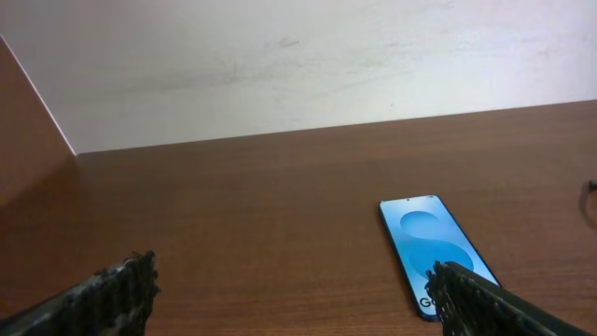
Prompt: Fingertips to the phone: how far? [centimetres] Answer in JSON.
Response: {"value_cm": 26.9}

